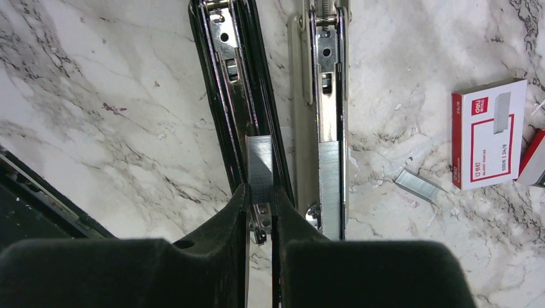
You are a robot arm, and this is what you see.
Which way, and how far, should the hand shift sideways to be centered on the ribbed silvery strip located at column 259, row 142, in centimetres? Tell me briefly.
Around 0.2cm to the left.
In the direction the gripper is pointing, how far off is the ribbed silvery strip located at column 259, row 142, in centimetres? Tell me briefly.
Looks like 1.5cm.
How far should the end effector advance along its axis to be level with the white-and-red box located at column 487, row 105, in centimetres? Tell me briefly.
Roughly 5.1cm ahead of the tips.
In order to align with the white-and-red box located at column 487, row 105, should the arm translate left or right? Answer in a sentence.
I'd say right.
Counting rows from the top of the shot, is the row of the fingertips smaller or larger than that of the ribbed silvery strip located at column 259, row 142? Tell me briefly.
The row number is larger for the fingertips.
